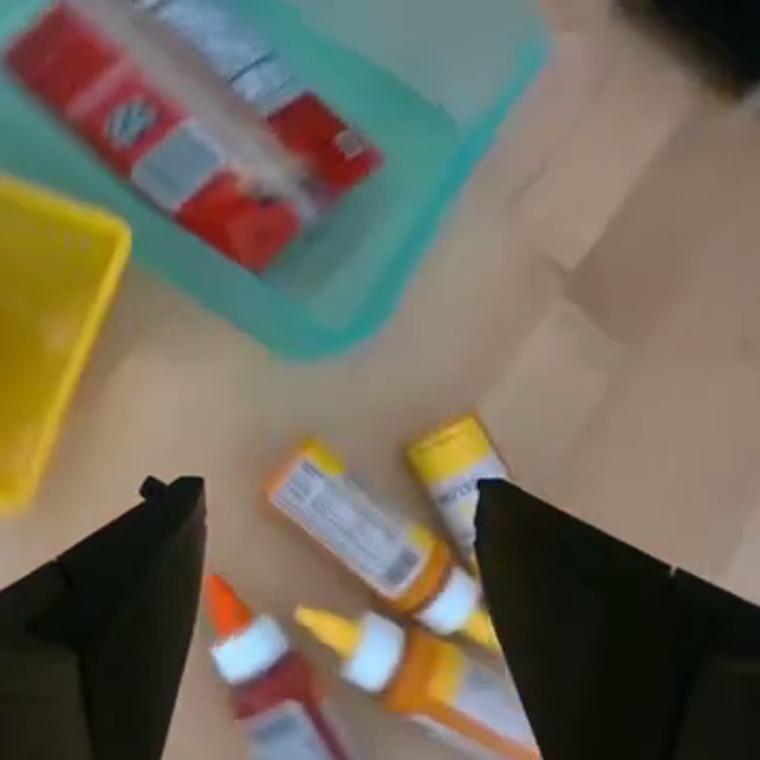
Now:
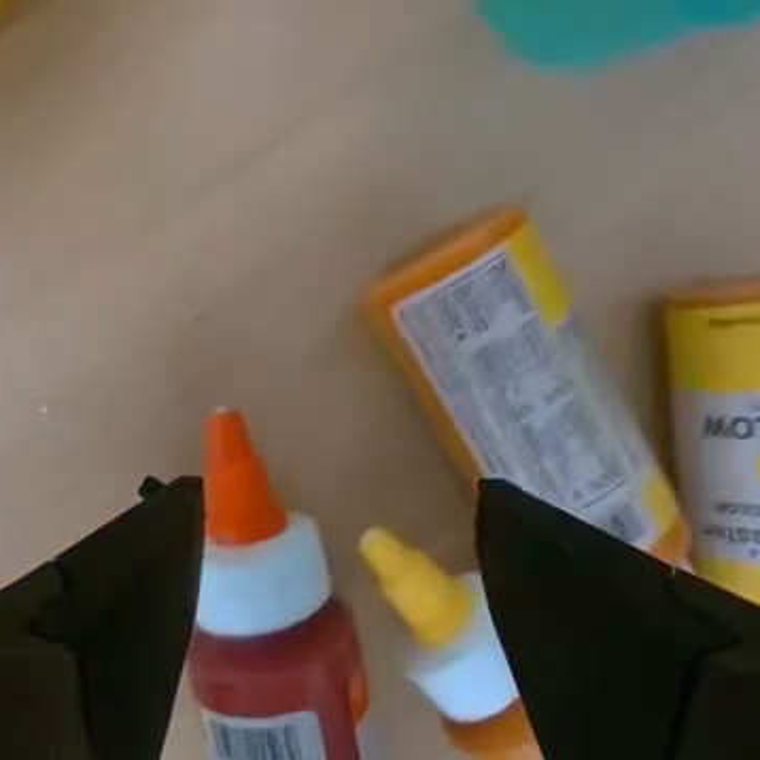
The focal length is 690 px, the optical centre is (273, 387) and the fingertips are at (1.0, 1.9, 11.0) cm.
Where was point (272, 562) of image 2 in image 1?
[252, 636]
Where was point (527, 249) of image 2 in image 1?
[316, 450]
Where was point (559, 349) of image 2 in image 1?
[345, 488]
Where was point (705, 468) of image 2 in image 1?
[446, 519]
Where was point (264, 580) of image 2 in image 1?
[251, 646]
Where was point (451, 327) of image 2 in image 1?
[295, 496]
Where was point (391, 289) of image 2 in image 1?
[266, 486]
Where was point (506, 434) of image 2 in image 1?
[338, 536]
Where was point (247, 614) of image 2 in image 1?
[247, 665]
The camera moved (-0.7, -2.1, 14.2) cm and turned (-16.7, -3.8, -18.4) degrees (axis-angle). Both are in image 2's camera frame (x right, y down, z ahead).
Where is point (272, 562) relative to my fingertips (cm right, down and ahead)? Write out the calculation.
In image 1: (252, 636)
Lens distortion: small
Without the rotation = (252, 636) rotated by (16.7, 3.8, 18.4) degrees = (255, 417)
Shift in y = 417 - 562 = -145 px
Pixels from centre = 417 - 387 = 30 px
Depth = (focal length * move down - pixels from centre * move ahead) / shift = (690 * (-2.1) - 30 * 14.2) / (-145) = (-1449 - 426) / (-145) = -1875 / (-145) = 12.9 cm
Right of the camera = (x - centre x) * depth / focal length = (272 - 273) * 12.9 / 690 = 0.0 cm
Down from the camera = (y - centre y) * depth / focal length = (562 - 387) * 12.9 / 690 = 3.3 cm
From the fingertips = (right, down, depth) - fingertips = (0.0, 3.3, 12.9) - (1.0, 1.9, 11.0) = (-1.0, 1.4, 1.9) cm
Would the fingertips close on that exact spot? no
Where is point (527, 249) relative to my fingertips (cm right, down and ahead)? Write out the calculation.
In image 1: (316, 450)
Lens distortion: small
Without the rotation = (316, 450) rotated by (16.7, 3.8, 18.4) degrees = (373, 268)
Shift in x = 373 - 527 = -154 px
Pixels from centre = 373 - 273 = 100 px
Depth = (focal length * move right - pixels from centre * move ahead) / shift = (690 * (-0.7) - 100 * 14.2) / (-154) = (-483 - 1420) / (-154) = -1903 / (-154) = 12.4 cm
Right of the camera = (x - centre x) * depth / focal length = (527 - 273) * 12.4 / 690 = 4.6 cm
Down from the camera = (y - centre y) * depth / focal length = (249 - 387) * 12.4 / 690 = -2.5 cm
From the fingertips = (right, down, depth) - fingertips = (4.6, -2.5, 12.4) - (1.0, 1.9, 11.0) = (3.6, -4.4, 1.4) cm
Would the fingertips close on that exact spot? no
